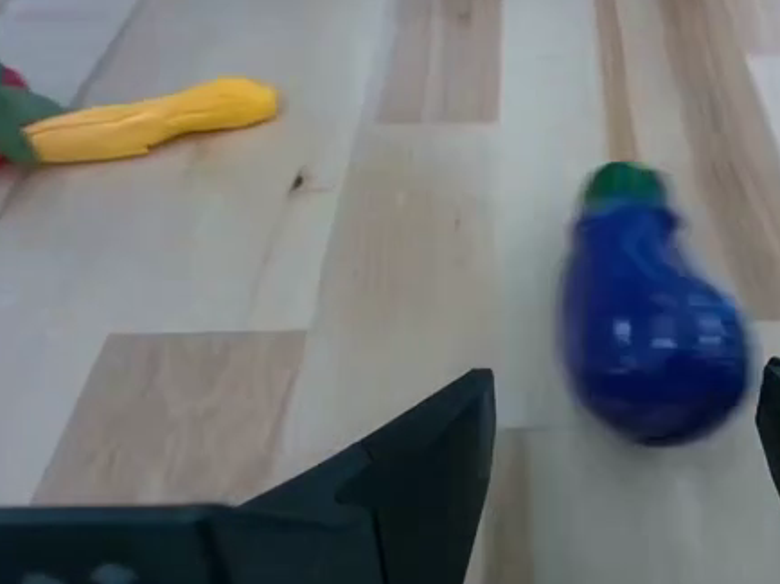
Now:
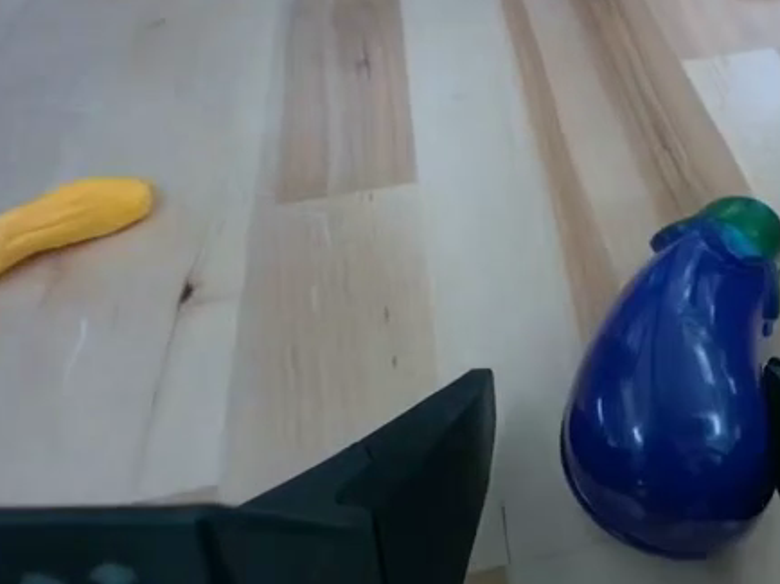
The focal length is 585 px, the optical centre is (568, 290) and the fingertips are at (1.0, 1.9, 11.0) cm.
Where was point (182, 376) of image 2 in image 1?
[288, 246]
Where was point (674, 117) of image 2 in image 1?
[731, 104]
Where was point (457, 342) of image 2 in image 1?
[513, 255]
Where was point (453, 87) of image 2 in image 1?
[540, 48]
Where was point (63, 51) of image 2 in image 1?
out of view
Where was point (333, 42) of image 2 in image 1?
out of view
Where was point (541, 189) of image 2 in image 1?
[602, 147]
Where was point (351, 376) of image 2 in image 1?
[423, 267]
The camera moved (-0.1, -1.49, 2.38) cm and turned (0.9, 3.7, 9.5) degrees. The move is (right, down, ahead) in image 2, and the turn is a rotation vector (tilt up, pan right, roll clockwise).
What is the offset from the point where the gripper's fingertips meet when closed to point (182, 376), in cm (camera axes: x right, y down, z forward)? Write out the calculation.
Same point in image 1: (288, 246)
Lens distortion: small
Corrected for the turn = (288, 246) rotated by (-0.9, -3.7, -9.5) degrees = (237, 305)
Parallax in y = 305 − 376 = -71 px
Pixels from centre = 305 − 290 = 15 px
Depth = (focal length × move down − pixels from centre × move ahead) ÷ parallax = (585 × (-1.49) − 15 × 2.38) ÷ (-71) = (-871.65 − 35.7) ÷ (-71) = -907.35 ÷ (-71) = 12.8 cm
Right of the camera ≈ -8.6 cm
Down from the camera ≈ 1.9 cm
From the fingertips = (right, down, depth) − fingertips = (-8.6, 1.9, 12.8) − (1.0, 1.9, 11.0) = (-9.6, 0.0, 1.8) cm
Between the fingers? no
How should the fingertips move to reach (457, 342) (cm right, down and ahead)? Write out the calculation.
Same point in image 1: (513, 255)
Lens distortion: small
Corrected for the turn = (513, 255) rotated by (-0.9, -3.7, -9.5) degrees = (471, 277)
Parallax in y = 277 − 342 = -65 px
Pixels from centre = 277 − 290 = -13 px
Depth = (focal length × move down − pixels from centre × move ahead) ÷ parallax = (585 × (-1.49) − (-13) × 2.38) ÷ (-65) = (-871.65 − (-30.94)) ÷ (-65) = -840.71 ÷ (-65) = 12.9 cm
Right of the camera = (x − centre x) × depth ÷ focal length = (457 − 568) × 12.9 ÷ 585 = -2.4 cm
Down from the camera = (y − centre y) × depth ÷ focal length = (342 − 290) × 12.9 ÷ 585 = 1.1 cm
From the fingertips = (right, down, depth) − fingertips = (-2.4, 1.1, 12.9) − (1.0, 1.9, 11.0) = (-3.4, -0.8, 1.9) cm
Between the fingers? no
